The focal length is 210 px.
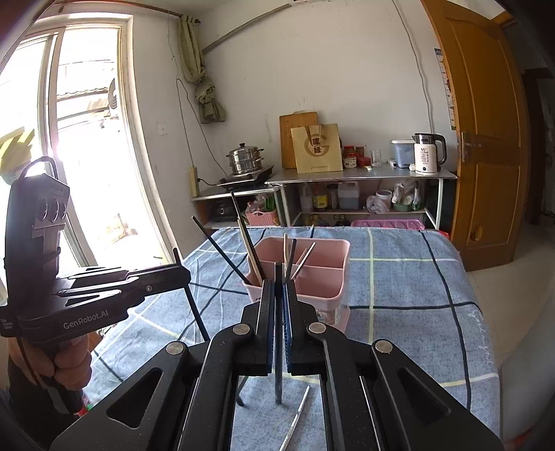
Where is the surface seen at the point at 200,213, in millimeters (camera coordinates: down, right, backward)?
(-156, -618, -1667)

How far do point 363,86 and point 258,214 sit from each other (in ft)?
4.091

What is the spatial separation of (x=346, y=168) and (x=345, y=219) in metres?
0.421

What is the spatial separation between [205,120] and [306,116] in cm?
87.4

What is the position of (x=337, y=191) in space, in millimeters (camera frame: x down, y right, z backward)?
(-311, 461, -1531)

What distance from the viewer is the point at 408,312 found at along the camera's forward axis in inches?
11.98

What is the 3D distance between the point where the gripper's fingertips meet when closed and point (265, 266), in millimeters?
207

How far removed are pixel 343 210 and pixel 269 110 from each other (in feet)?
3.324

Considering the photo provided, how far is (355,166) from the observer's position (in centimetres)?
137.4

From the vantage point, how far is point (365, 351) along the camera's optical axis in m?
0.066

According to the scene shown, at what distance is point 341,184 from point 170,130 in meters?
1.339

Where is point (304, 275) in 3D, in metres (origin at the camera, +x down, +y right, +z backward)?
(0.063, 0.042, -0.307)

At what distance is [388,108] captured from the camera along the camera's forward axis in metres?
1.212

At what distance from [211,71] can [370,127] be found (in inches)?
57.96

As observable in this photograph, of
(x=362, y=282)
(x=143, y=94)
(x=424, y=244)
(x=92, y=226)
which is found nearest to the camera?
(x=362, y=282)

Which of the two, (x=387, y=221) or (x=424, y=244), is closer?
(x=424, y=244)

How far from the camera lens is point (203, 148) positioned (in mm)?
1635

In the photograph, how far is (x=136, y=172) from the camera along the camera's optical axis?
123.3 cm

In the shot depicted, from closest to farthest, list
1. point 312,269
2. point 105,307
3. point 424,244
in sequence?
1. point 105,307
2. point 312,269
3. point 424,244

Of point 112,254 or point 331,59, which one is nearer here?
point 331,59

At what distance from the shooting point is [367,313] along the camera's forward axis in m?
0.334

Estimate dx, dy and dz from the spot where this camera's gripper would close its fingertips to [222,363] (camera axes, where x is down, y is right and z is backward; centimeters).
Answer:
(0.6, -1.9, 7.0)

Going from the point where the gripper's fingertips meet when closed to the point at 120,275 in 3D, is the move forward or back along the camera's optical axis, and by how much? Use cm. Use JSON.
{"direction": "forward", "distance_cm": 2.0}

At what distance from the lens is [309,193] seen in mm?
1596

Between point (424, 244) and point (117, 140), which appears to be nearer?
point (424, 244)

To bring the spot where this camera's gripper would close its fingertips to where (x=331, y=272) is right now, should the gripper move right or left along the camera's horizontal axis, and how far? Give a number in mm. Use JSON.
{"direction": "right", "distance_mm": 75}

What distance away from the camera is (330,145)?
1277 millimetres
